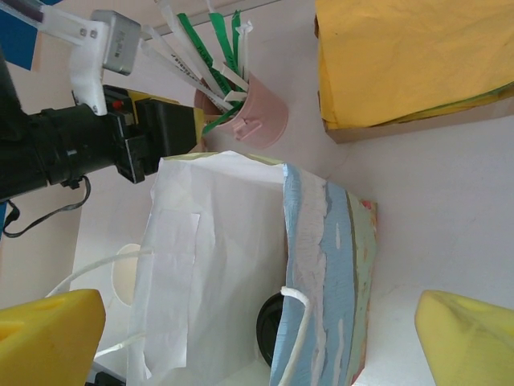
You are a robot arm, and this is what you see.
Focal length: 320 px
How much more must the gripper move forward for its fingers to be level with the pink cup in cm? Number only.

36.6

